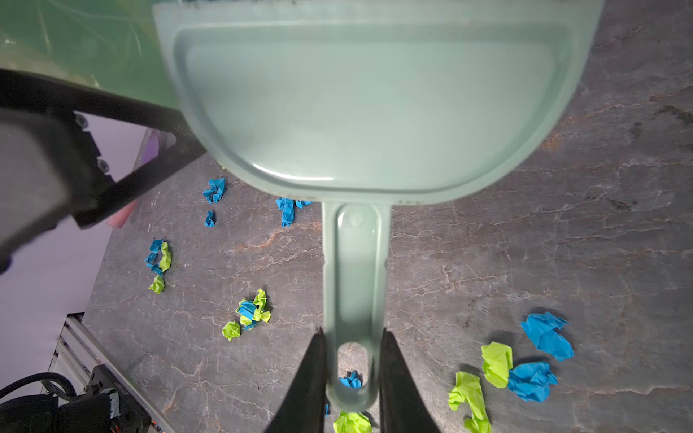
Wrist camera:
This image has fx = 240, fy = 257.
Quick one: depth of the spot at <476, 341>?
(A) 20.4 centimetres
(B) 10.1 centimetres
A
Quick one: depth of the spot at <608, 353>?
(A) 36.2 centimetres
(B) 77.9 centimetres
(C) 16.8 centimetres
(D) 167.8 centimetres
C
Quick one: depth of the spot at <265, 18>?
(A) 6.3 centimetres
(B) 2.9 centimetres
A
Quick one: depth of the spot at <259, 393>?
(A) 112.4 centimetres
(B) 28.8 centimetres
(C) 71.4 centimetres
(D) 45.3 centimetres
B
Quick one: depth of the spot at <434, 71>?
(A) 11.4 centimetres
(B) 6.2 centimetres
B
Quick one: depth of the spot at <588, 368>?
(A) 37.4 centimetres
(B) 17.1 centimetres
B
